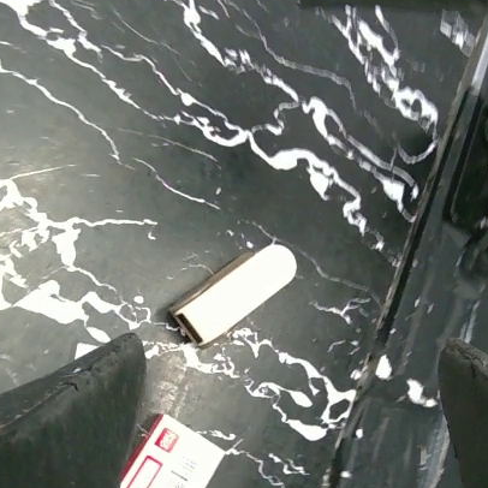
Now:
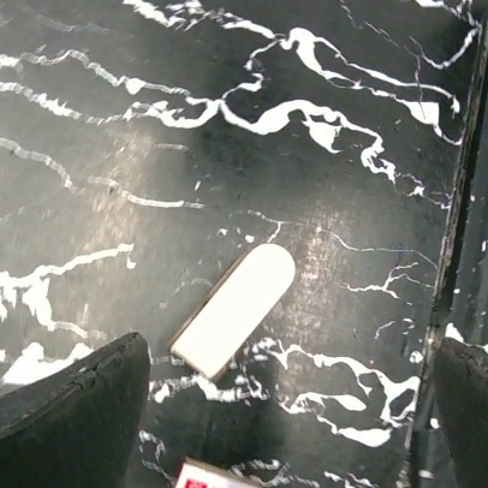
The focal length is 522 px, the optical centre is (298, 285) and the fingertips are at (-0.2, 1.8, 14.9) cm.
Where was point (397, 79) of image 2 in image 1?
[378, 161]
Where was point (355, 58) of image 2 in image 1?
[352, 135]
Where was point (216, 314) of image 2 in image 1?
[219, 294]
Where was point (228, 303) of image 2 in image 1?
[231, 288]
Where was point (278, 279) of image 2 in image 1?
[276, 280]
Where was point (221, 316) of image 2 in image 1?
[223, 297]
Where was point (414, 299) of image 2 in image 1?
[361, 328]
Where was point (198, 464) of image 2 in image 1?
[173, 419]
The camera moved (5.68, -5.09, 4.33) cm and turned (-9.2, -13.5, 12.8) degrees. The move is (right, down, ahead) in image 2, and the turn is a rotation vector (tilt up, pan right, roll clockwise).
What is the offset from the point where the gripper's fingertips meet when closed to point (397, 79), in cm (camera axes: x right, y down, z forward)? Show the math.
Match in image 1: (378, 161)
Lens distortion: small
Without the rotation = (378, 161) rotated by (9.2, 13.5, -12.8) degrees = (475, 26)
Disparity in x = 475 - 397 = 78 px
Pixels from centre = 475 - 298 = 177 px
Depth = (focal length · move right - pixels from centre · move ahead) / disparity = (522 · 5.68 - 177 · 4.33) / 78 = (2964.96 - 766.41) / 78 = 2198.55 / 78 = 28.2 cm
Right of the camera = (x - centre x) · depth / focal length = (397 - 298) · 28.2 / 522 = 5.3 cm
Down from the camera = (y - centre y) · depth / focal length = (79 - 285) · 28.2 / 522 = -11.1 cm
Offset = (right, down, depth) - fingertips = (5.3, -11.1, 28.2) - (-0.2, 1.8, 14.9) = (5.5, -12.9, 13.3) cm
Between the fingers? no
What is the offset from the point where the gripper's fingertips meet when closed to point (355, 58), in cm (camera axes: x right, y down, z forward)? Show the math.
Match in image 1: (352, 135)
Lens distortion: small
Without the rotation = (352, 135) rotated by (9.2, 13.5, -12.8) degrees = (439, 5)
Disparity in x = 439 - 355 = 84 px
Pixels from centre = 439 - 298 = 141 px
Depth = (focal length · move right - pixels from centre · move ahead) / disparity = (522 · 5.68 - 141 · 4.33) / 84 = (2964.96 - 610.53) / 84 = 2354.43 / 84 = 28.0 cm
Right of the camera = (x - centre x) · depth / focal length = (355 - 298) · 28.0 / 522 = 3.1 cm
Down from the camera = (y - centre y) · depth / focal length = (58 - 285) · 28.0 / 522 = -12.2 cm
Offset = (right, down, depth) - fingertips = (3.1, -12.2, 28.0) - (-0.2, 1.8, 14.9) = (3.3, -14.0, 13.1) cm
Between the fingers? no
